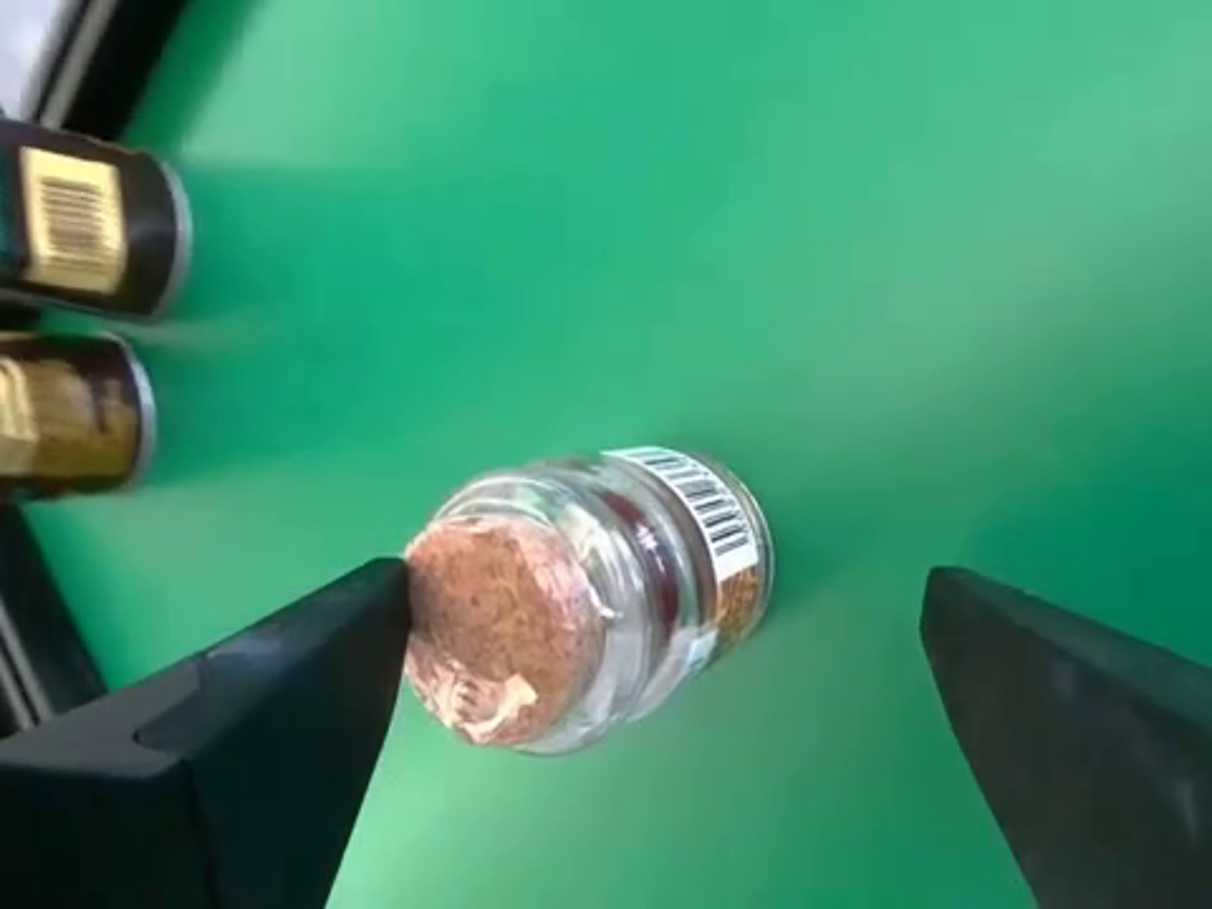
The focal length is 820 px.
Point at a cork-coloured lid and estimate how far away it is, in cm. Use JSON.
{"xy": [579, 602], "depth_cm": 10.0}
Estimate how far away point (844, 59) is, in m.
0.12
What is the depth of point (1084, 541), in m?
0.12
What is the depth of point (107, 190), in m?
0.20
